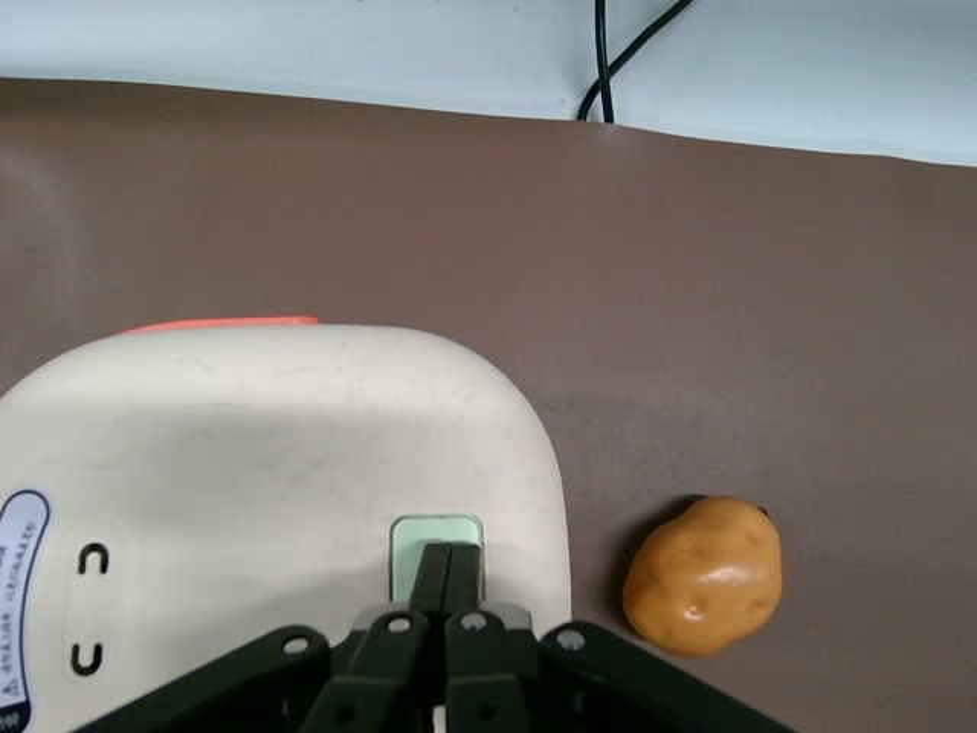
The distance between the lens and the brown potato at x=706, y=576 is 29.5 centimetres.
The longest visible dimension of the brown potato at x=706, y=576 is 9.3 centimetres.
